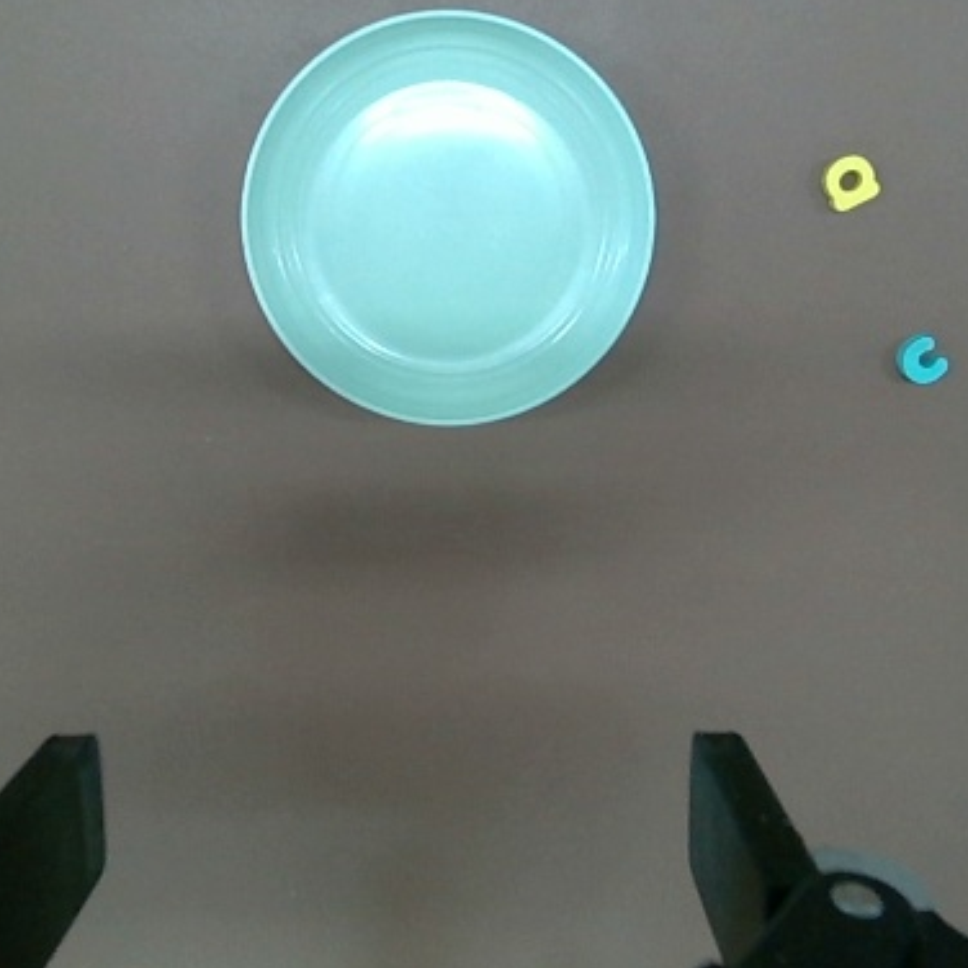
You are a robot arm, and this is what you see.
What does the green plate measure across?
A) 11.1 inches B) 7.7 inches
-> B
depth from camera for the green plate
A) 19.5 inches B) 10.4 inches C) 3.0 inches D) 5.5 inches
-> A
